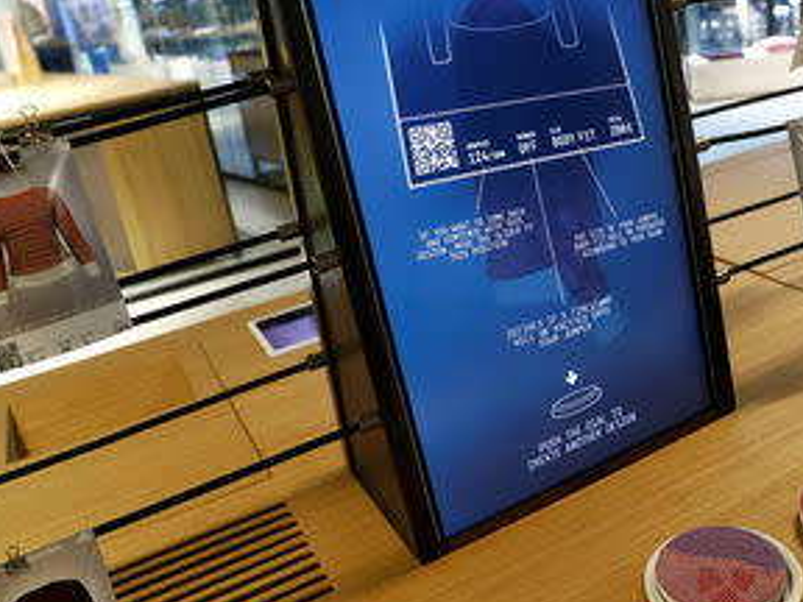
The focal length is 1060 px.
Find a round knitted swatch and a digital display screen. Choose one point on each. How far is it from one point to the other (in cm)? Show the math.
Round knitted swatch: pixel (720, 575), depth ≈ 78.1 cm
Digital display screen: pixel (506, 163), depth ≈ 85.2 cm
Gap in the image plane ≈ 34.8 cm
Depth gap = 85.2 - 78.1 = 7.1 cm
Straight-line distance = sqrt(gap in the image plane^2 + depth gap^2) = sqrt(34.8^2 + 7.1^2) = 35.5 cm
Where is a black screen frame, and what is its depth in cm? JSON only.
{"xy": [355, 224], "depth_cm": 79.3}
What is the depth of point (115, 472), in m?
1.052
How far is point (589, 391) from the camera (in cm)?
91.0
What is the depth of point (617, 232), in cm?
91.5
